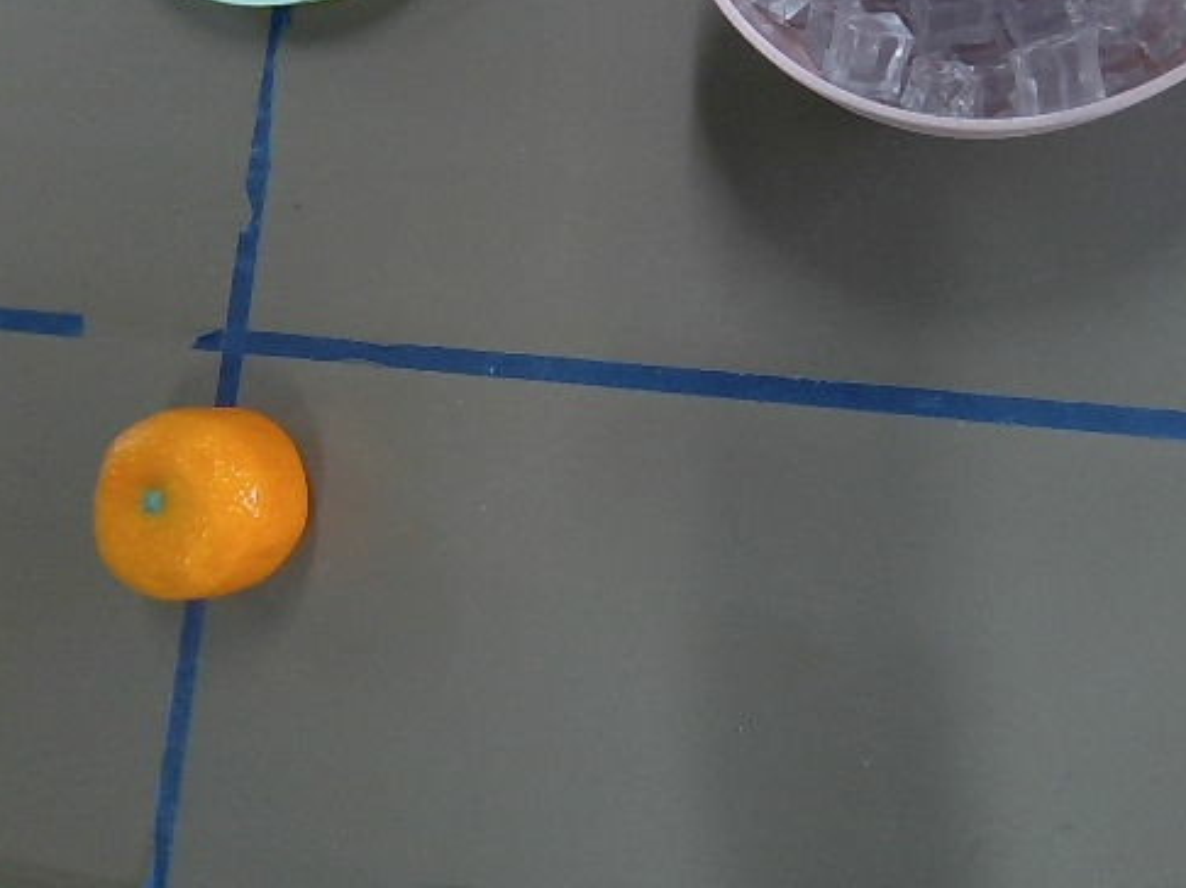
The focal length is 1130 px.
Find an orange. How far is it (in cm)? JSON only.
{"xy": [201, 486], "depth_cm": 40.4}
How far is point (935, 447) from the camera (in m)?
0.407
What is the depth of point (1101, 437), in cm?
39.7
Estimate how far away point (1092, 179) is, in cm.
40.7
